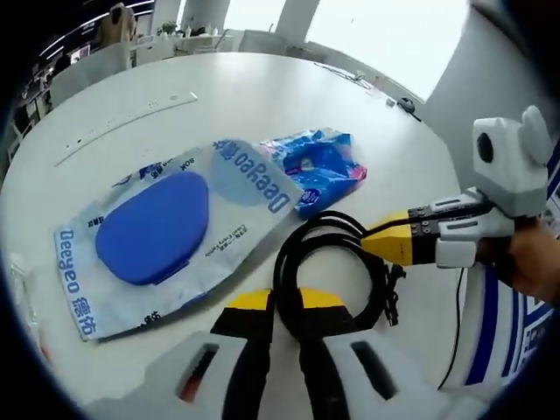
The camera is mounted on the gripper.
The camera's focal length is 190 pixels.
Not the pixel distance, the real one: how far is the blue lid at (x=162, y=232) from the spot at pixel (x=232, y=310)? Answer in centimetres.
The distance is about 7.4 centimetres.
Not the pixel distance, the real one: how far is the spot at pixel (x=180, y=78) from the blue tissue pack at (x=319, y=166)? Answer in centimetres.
The distance is about 42.8 centimetres.
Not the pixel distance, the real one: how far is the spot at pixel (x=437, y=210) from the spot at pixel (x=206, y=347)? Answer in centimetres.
The distance is about 18.2 centimetres.
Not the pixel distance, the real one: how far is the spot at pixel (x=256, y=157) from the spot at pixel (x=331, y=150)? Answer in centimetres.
The distance is about 11.6 centimetres.
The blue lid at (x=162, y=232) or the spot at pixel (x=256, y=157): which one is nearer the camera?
The blue lid at (x=162, y=232) is the nearer one.
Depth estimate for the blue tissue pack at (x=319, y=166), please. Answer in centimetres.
20.9 centimetres.
